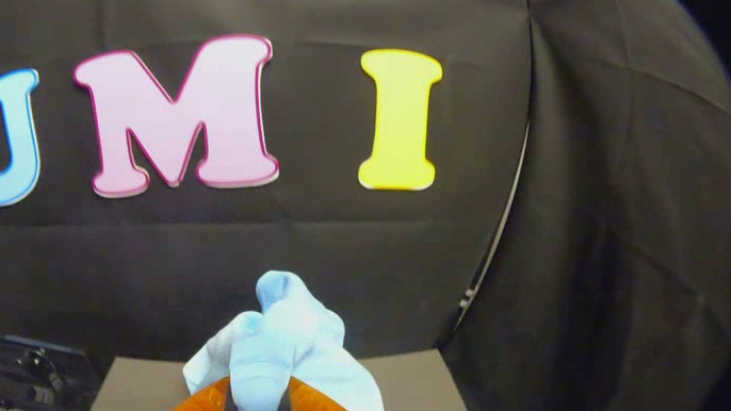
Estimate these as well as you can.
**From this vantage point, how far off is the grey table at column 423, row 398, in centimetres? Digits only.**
31.0

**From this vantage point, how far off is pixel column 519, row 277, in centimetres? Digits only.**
74.8

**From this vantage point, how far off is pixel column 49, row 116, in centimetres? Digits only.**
42.0

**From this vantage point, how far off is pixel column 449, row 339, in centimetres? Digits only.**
90.4

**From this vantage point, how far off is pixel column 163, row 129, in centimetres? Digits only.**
51.0

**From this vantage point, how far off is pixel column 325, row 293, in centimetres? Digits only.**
71.2

